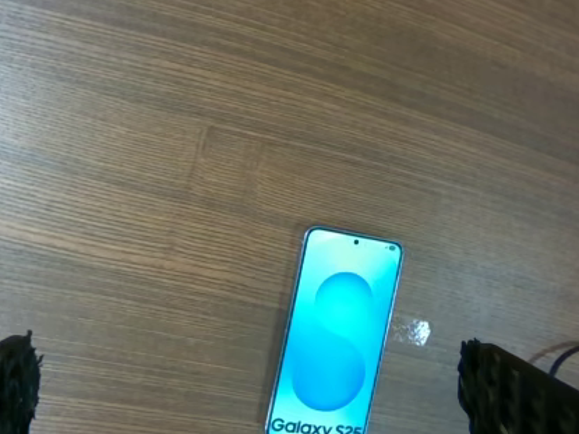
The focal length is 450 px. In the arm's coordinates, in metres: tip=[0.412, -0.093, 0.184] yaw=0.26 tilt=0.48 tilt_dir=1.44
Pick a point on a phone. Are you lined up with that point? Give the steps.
Phone: at (350, 263)
Spot straight below the gripper: (197, 250)
Gap right in the image: about 0.100 m
Gap up in the image: about -0.008 m
Image right, in the arm's axes = (cos(yaw), sin(yaw)) = (cos(0.26), sin(0.26)) = (0.966, 0.257)
Image up, in the arm's axes = (-sin(yaw), cos(yaw)) = (-0.257, 0.966)
Move = gap right * image right + gap up * image up = 0.100 * (0.966, 0.257) + (-0.008) * (-0.257, 0.966) = (0.099, 0.018) m
Target = tip + move = (0.412, -0.093) + (0.099, 0.018) = (0.511, -0.075) m
Length of the move = sqrt(0.099^2 + 0.018^2) = 0.101 m
Lined up (within 0.02 m)? 0.101 >= 0.02, so no
